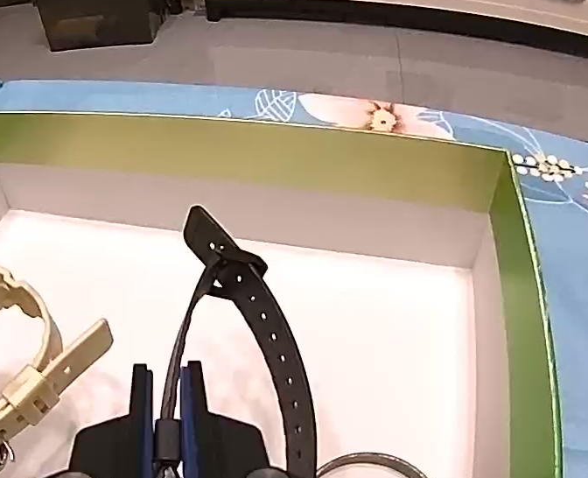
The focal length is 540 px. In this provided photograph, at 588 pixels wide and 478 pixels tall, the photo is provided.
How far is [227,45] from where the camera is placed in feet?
5.036

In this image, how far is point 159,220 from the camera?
27.8 centimetres

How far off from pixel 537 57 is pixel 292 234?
5.341 ft

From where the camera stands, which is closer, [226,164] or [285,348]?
[285,348]

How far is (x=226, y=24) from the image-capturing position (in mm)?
1660

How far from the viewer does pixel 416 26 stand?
5.376 feet

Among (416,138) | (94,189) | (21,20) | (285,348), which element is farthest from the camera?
(21,20)

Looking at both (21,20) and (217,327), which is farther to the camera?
(21,20)

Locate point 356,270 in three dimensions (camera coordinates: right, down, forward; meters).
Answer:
(0.031, 0.015, 0.266)

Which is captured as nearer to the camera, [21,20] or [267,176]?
[267,176]

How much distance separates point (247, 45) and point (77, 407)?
1487mm

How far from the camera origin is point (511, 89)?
1387mm

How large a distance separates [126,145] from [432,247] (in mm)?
157

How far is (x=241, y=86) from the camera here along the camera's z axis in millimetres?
1354

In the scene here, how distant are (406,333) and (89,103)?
29.2 centimetres

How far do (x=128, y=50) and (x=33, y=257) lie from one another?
145.5 cm

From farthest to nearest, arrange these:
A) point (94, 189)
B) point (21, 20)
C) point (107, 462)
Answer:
point (21, 20), point (94, 189), point (107, 462)

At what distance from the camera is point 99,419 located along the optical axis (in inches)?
7.88

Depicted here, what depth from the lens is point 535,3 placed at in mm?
1463

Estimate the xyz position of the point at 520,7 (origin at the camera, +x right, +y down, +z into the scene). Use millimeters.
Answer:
(750, -707, 1488)

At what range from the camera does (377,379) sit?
0.221m

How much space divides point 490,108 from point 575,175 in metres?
1.060

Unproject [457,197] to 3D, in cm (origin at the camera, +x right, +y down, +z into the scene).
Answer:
(7.5, -1.9, 23.8)
